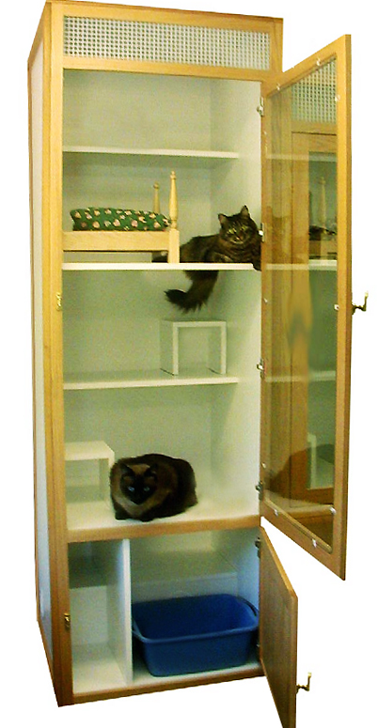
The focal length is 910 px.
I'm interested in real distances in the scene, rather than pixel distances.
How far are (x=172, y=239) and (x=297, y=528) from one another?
1.08 meters

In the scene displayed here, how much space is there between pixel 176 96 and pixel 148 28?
0.47m

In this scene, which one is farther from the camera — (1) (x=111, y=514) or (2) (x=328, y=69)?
(1) (x=111, y=514)

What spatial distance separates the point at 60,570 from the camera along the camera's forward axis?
10.1 feet

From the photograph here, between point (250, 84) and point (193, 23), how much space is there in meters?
0.31

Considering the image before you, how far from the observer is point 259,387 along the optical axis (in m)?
3.27

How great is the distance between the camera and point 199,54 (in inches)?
121

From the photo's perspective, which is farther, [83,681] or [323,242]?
[83,681]

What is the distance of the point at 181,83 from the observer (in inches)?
137

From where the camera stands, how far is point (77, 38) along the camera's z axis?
2.96 metres

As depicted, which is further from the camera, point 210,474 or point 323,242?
point 210,474

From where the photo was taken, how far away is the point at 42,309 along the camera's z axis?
3092 millimetres

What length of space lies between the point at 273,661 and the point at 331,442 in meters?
0.85

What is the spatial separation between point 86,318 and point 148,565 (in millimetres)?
993

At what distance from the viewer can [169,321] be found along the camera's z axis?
351 centimetres

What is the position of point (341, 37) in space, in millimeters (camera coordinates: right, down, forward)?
(409, -876, 2450)

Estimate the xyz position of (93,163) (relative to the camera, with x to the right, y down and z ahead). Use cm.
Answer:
(-35, -74, 338)

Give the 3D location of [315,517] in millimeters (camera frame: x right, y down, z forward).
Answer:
(390, 473, 2817)

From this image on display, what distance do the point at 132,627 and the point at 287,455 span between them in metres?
0.89

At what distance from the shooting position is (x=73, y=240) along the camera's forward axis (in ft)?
10.0

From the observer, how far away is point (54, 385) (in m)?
3.00
